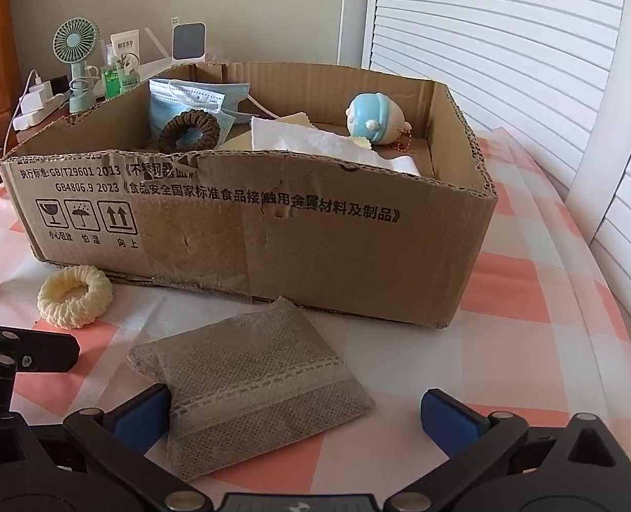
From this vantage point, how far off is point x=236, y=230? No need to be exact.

6 inches

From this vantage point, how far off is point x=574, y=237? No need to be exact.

10 inches

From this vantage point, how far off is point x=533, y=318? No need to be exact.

7 inches

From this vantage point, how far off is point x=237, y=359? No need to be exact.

6 inches

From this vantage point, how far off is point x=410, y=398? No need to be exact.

6 inches

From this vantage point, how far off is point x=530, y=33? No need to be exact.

15 inches

